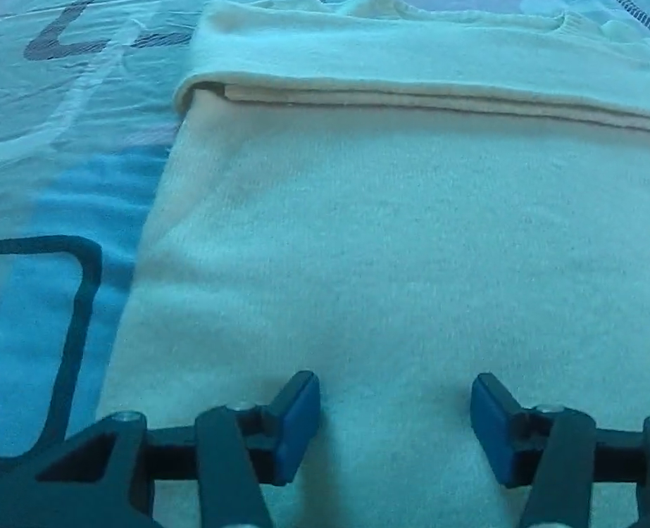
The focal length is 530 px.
Assess if the surface at [41, 227] is at a larger distance from the camera than the surface at [254, 333]. (Y/N)
Answer:
Y
Camera-to-surface at [529, 153] range? No need to be exact. Tell me briefly.
Answer:
The surface at [529, 153] is at a depth of 24 centimetres.
depth of the surface at [122, 59]
No need to be exact. Answer in a sentence.
Answer:
The z-distance from the camera to the surface at [122, 59] is 34 centimetres.
Tell me the distance between the surface at [446, 122] and the surface at [254, 333]. No need to be exact. Answer in a sentence.
Answer:
The vector from the surface at [446, 122] to the surface at [254, 333] has a length of 15 centimetres.
Determine whether the surface at [358, 461] is located at a distance greater than 40 centimetres from the camera. (Y/N)
Answer:
N
Compute the norm of the vector from the surface at [529, 153] to the surface at [41, 227]. No need to be exact. Answer in a sentence.
Answer:
The real-world distance between the surface at [529, 153] and the surface at [41, 227] is approximately 24 centimetres.
Of the two, the surface at [615, 36] and the surface at [446, 122], which is closest to the camera? Answer in a sentence.
Answer:
Comparing how far the surface at [615, 36] and the surface at [446, 122] are from the camera, the nearer is the surface at [446, 122].
